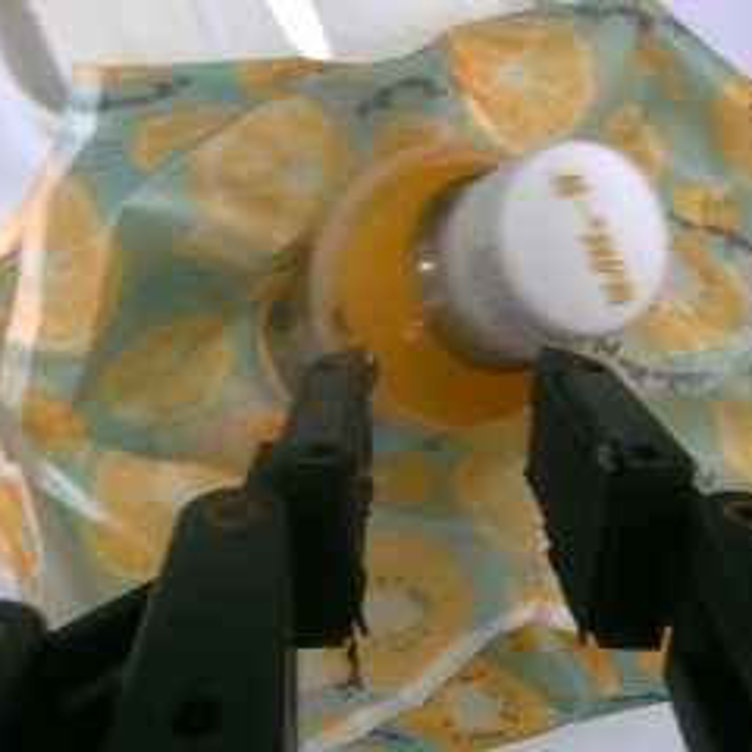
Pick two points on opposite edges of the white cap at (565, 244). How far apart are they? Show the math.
True size ≈ 4.1 cm
Edges: (424, 293), (661, 211)
Apparent size = sqrt((661 - 424)^2 + (293 - 211)^2) = 251 px
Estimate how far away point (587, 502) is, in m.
0.083
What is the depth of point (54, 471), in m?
0.196
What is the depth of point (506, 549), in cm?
19.2
